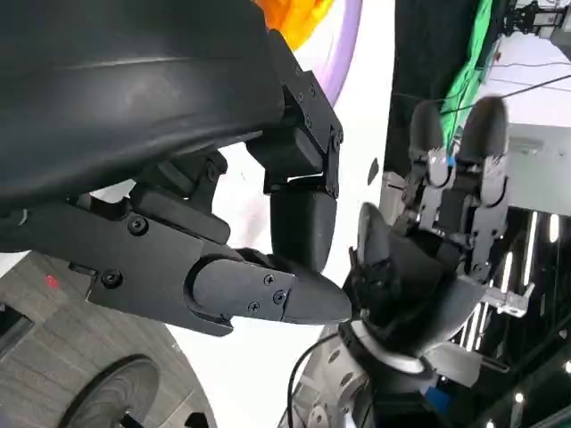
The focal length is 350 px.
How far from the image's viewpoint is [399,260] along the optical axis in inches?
8.79

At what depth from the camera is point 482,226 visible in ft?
0.739

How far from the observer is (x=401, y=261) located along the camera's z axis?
0.223 meters
